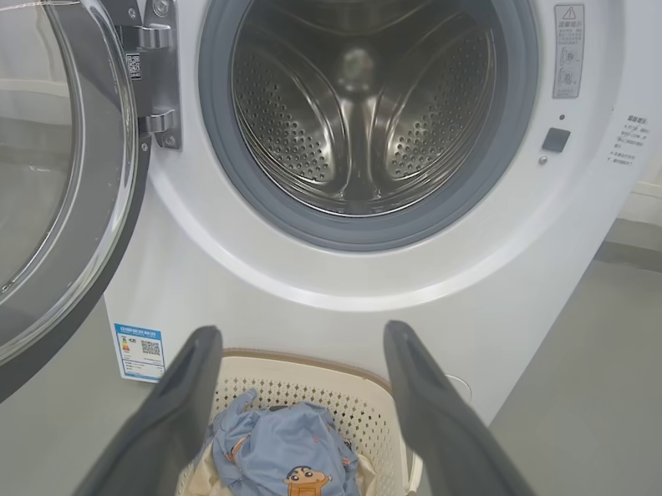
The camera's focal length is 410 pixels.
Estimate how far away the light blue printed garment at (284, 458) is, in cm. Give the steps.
Actual size ≈ 18.0 cm
Opposite edges: (212, 454), (357, 464)
Size in the image = √((357 - 212)² + (464 - 454)²) = 145 px
Depth = focal length × actual size / size in the image = 410 × 18.0 / 145 = 50.9 cm
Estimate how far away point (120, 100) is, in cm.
28.4
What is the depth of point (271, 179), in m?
0.47
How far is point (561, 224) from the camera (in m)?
0.44
